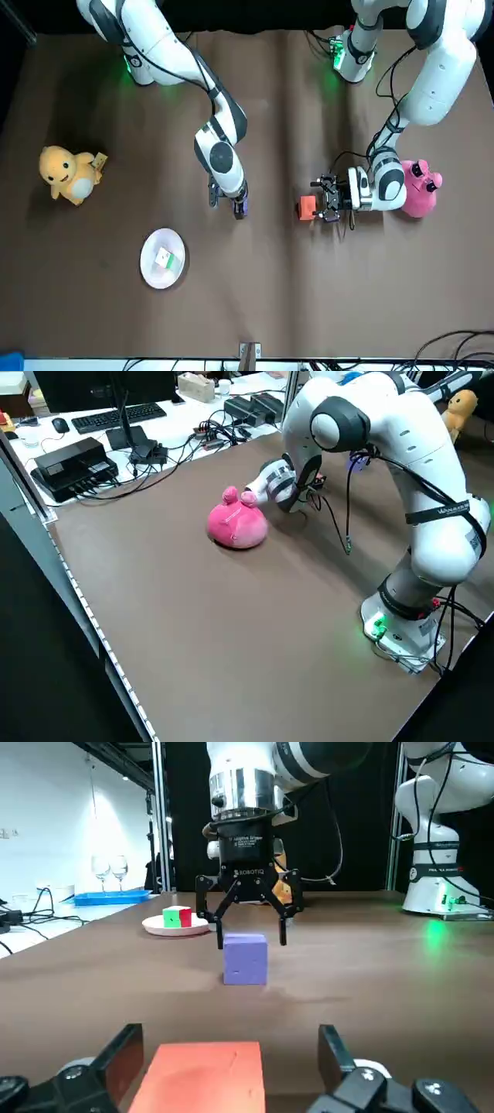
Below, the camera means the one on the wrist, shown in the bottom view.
### teleop check: sideways distance from claw to the orange block near (202, 1075)? In metres, please.
Left 0.016 metres.

### How far is it from the fingertips to the purple block near (245, 960)? In metres, please.
0.254 metres.

### In its own camera frame, must the tool tip rise or drop to point straight at the orange block near (202, 1075)?
Down.

